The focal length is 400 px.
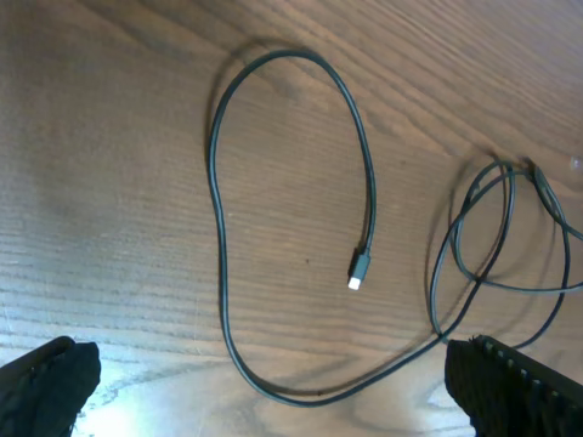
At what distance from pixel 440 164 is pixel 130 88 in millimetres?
260

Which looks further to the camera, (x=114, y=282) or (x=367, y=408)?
(x=367, y=408)

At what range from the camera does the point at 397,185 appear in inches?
12.88

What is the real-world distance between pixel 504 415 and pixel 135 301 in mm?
198

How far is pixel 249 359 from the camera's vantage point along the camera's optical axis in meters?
0.273

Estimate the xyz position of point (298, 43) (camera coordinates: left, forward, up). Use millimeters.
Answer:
(-4, 265, 118)

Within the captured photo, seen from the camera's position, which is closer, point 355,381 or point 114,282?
point 114,282

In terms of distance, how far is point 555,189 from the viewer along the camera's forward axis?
18.09 inches

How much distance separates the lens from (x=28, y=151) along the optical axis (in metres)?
0.192

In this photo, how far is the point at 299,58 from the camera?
0.267m

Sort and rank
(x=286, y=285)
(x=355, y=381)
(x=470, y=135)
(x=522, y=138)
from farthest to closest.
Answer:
(x=522, y=138)
(x=470, y=135)
(x=355, y=381)
(x=286, y=285)

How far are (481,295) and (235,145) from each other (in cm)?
30.4

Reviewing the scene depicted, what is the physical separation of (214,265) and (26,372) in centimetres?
18.0

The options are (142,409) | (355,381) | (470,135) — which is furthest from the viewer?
(470,135)

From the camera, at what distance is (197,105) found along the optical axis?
0.767ft

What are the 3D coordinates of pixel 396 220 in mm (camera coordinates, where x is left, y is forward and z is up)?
(-87, 332, -2)

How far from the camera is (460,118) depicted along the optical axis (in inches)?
14.13

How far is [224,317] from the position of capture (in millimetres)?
257

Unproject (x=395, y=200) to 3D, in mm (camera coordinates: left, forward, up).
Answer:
(-85, 328, 14)

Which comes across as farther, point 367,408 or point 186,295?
point 367,408

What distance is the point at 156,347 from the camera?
0.237 metres

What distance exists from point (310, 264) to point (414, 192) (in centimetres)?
11.7

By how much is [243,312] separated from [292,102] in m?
0.146
